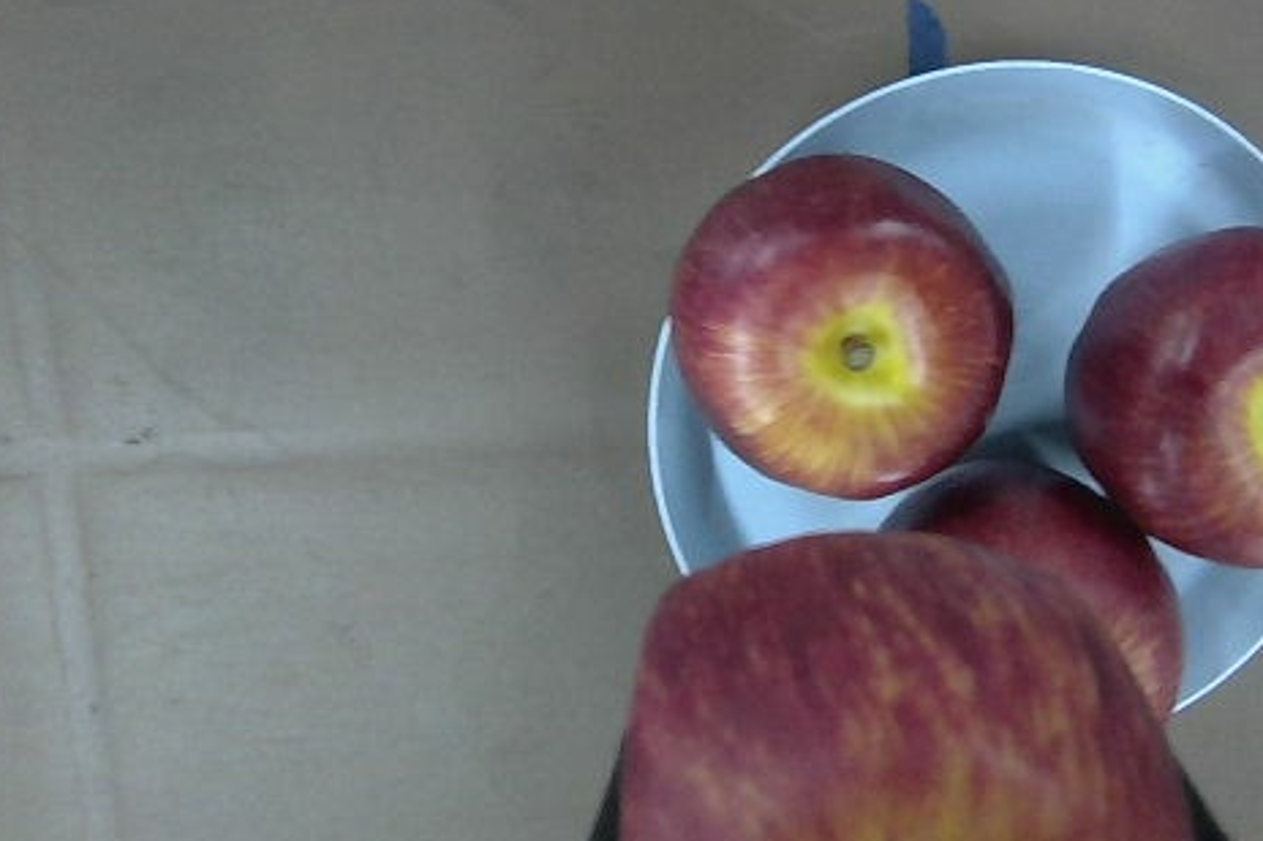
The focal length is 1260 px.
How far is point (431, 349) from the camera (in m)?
0.336
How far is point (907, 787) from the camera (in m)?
0.116
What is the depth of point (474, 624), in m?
0.350
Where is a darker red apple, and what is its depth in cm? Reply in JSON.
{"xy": [902, 779], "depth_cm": 11.7}
